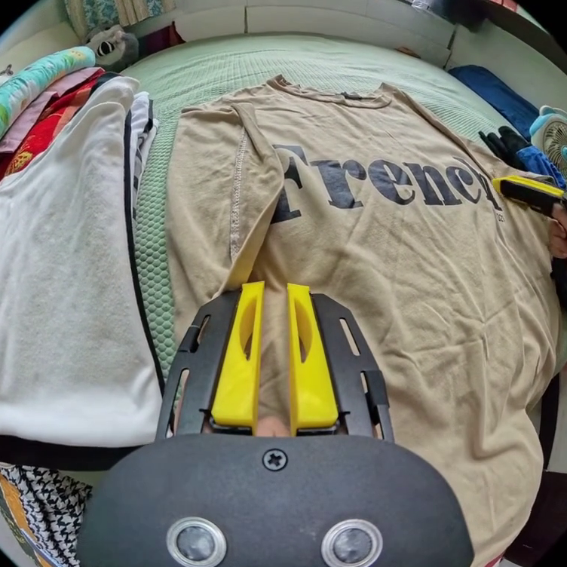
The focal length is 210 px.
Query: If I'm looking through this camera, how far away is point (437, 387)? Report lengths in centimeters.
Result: 13.9cm
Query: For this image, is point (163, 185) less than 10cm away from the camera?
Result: Nope
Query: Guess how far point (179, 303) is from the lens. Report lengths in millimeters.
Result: 155mm
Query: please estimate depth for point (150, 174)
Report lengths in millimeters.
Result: 201mm
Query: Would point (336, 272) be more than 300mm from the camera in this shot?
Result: Nope
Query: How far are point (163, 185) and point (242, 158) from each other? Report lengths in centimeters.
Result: 9.0cm
